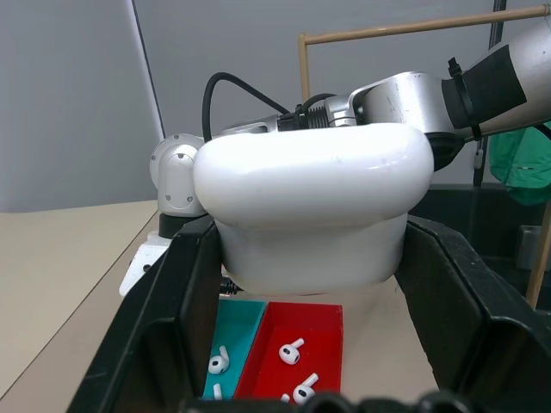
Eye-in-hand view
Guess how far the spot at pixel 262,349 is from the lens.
Roughly 30.7 centimeters.
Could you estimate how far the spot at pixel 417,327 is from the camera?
About 8.4 centimeters.
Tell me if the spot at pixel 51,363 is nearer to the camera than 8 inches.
no
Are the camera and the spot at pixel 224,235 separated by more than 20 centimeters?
no
